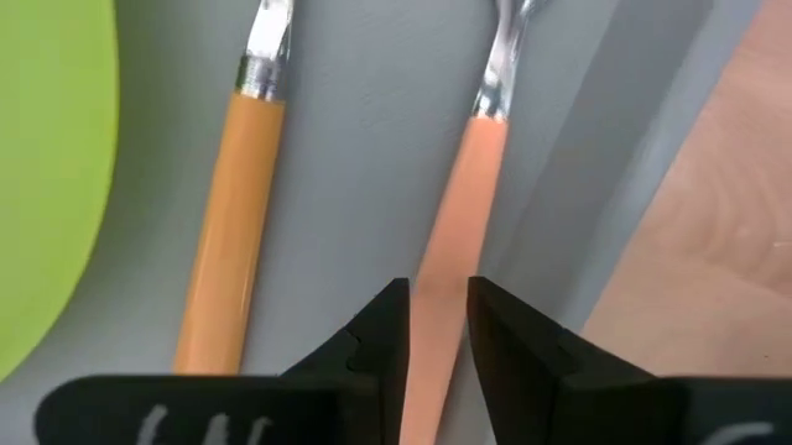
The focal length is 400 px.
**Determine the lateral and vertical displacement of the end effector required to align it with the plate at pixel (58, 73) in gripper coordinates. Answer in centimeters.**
left 9.5, up 5.6

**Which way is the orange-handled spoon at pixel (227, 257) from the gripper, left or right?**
left

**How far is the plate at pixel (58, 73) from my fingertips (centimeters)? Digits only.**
11.1

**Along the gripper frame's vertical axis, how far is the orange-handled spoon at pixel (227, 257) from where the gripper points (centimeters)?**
up 0.9

